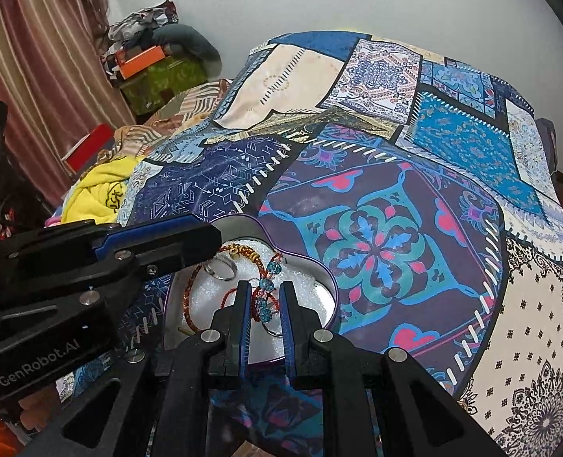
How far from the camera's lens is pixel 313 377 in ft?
0.215

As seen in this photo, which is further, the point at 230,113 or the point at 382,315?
the point at 230,113

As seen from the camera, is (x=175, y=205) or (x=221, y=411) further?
(x=175, y=205)

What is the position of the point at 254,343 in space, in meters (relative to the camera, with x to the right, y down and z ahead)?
(-0.013, 0.058, 0.113)

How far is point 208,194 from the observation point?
0.212 m

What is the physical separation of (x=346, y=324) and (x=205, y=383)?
10.1cm

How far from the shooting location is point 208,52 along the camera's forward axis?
123.5cm

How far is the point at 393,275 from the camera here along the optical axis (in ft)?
0.461

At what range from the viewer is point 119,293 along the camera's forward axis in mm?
64

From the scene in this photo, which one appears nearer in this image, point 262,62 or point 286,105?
point 286,105

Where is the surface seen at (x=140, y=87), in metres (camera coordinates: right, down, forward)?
(-0.869, -0.905, 1.152)

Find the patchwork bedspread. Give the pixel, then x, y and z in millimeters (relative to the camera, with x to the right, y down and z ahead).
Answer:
(379, 245), at (65, 11, 152)

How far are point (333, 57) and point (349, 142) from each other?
399mm

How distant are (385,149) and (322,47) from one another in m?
0.445

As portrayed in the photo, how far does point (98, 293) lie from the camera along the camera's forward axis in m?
0.057

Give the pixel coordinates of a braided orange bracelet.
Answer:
(189, 296)

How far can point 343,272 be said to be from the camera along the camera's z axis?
0.153 m

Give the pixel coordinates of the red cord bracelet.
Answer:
(267, 284)

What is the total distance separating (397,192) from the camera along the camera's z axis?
0.552 feet

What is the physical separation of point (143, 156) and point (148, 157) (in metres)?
0.117
